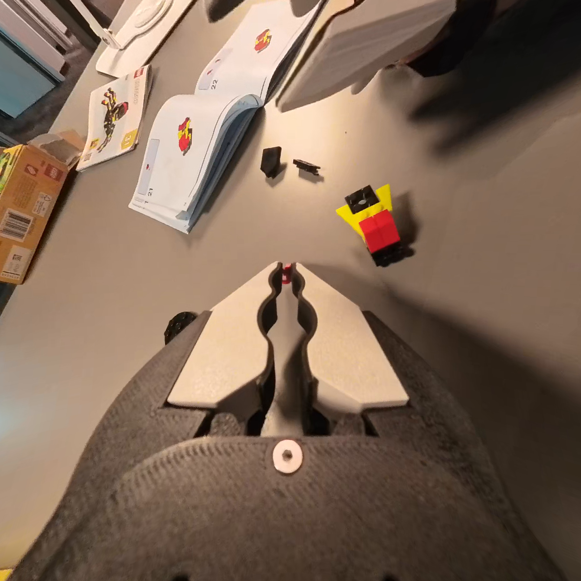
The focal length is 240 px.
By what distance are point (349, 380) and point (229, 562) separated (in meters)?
0.04

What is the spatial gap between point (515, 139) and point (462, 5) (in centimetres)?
8.2

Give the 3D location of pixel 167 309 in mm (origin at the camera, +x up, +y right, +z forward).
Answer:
(-15, -97, 192)

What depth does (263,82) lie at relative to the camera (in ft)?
0.72

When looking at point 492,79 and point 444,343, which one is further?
point 492,79

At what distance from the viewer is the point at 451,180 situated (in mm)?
139

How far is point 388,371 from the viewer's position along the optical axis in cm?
7.3

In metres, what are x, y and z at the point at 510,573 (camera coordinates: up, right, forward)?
(-0.043, 0.034, 0.037)

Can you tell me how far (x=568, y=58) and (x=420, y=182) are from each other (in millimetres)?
98

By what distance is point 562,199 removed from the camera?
0.381 feet

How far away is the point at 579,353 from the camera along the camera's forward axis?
9.9cm

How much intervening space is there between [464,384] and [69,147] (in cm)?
46.0

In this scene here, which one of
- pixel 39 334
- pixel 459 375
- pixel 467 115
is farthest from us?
pixel 39 334

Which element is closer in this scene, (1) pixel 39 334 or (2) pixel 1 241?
(1) pixel 39 334

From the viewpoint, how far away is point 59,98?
2.73 m

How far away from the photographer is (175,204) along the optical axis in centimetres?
21.0

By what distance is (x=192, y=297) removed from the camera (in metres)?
0.19

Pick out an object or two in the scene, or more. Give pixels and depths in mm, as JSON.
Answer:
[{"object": "cardboard lego box", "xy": [25, 207], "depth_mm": 285}, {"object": "open instruction booklet", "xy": [201, 132], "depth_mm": 204}]
